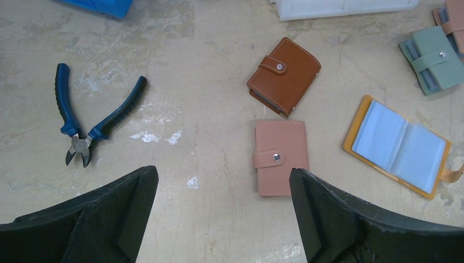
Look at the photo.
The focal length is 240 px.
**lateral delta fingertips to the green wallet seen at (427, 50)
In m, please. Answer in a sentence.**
Measured sideways from the fingers, the position of the green wallet seen at (427, 50) is 0.323 meters to the right.

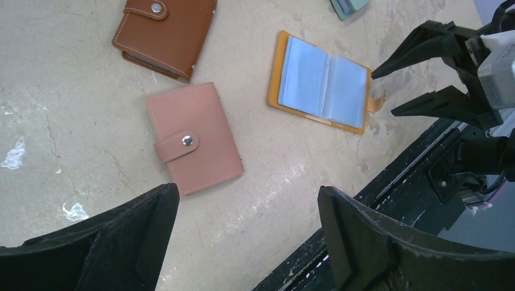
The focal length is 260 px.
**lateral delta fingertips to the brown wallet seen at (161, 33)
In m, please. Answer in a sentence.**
Measured sideways from the fingers, the position of the brown wallet seen at (161, 33) is 0.094 meters to the left.

